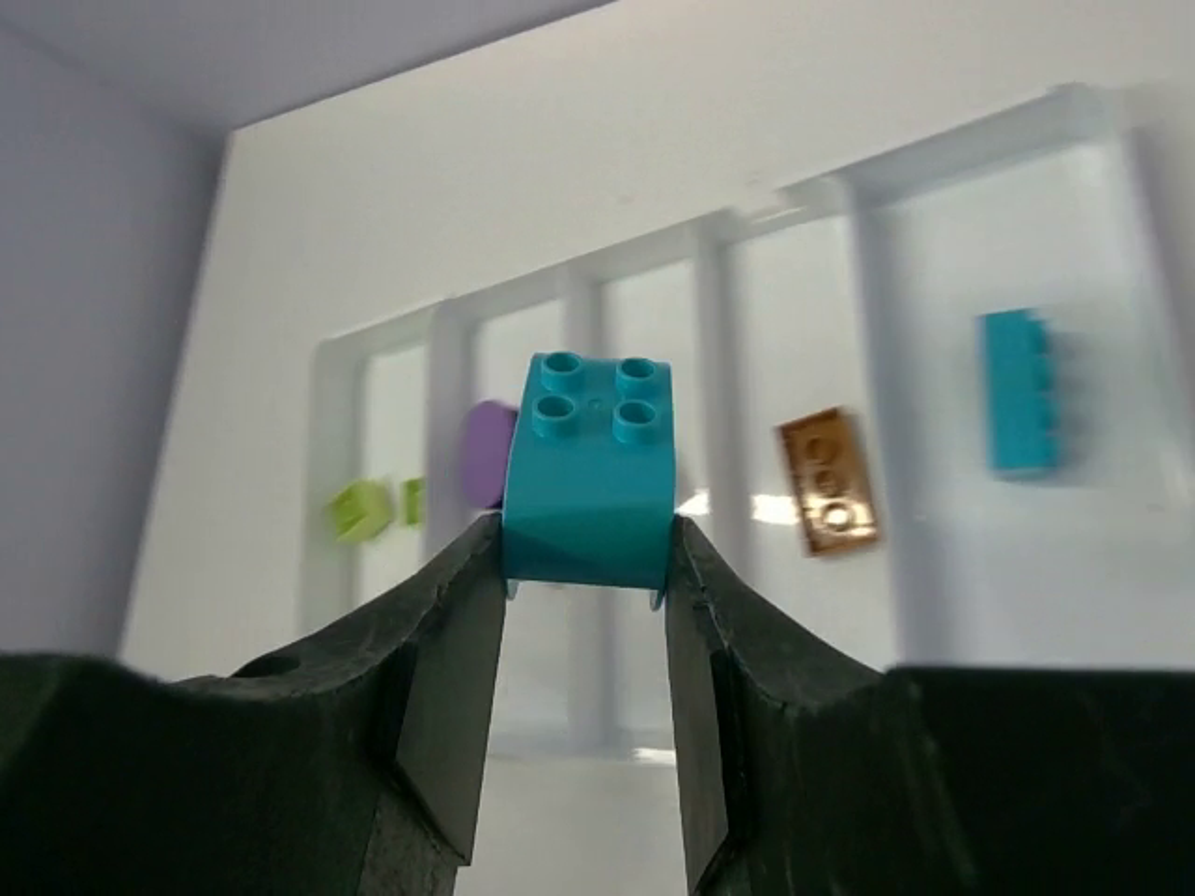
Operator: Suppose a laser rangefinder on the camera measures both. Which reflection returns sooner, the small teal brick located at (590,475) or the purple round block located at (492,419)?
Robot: the small teal brick
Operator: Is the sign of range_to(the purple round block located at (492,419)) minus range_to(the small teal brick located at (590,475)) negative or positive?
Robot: positive
